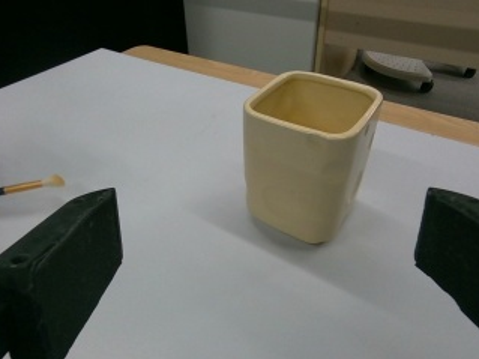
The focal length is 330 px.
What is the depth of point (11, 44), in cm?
121.0
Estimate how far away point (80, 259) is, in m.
0.070
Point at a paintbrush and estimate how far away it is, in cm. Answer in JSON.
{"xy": [54, 181], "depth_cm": 31.0}
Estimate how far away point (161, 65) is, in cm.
56.8
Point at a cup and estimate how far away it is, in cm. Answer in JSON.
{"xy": [310, 114], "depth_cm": 28.0}
